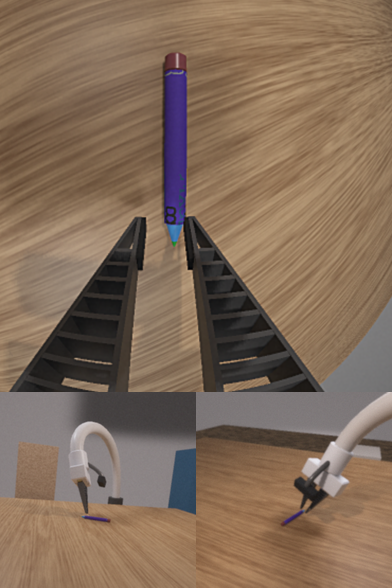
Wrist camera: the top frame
The three-part move needed to put the fingertips on the pen is 0.5 cm to the right, 3.1 cm up and 1.9 cm forward.
